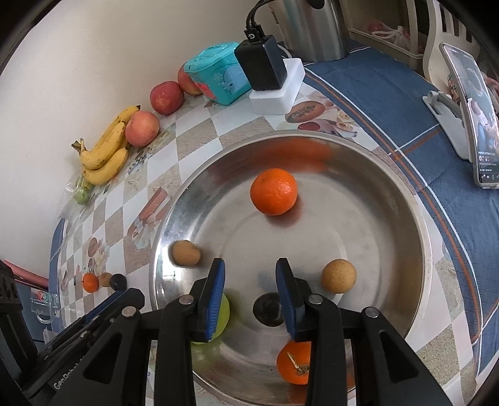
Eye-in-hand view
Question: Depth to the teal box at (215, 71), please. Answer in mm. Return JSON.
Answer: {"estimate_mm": 209}

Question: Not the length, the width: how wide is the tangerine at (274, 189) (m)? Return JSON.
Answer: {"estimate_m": 0.039}

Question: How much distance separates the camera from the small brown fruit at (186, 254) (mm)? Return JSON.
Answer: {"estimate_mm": 174}

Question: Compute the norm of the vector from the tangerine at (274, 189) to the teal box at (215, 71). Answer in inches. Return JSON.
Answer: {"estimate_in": 8.0}

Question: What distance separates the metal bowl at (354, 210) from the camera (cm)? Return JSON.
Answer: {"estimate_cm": 14.5}

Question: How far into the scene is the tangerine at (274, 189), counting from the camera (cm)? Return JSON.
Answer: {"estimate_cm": 14.6}

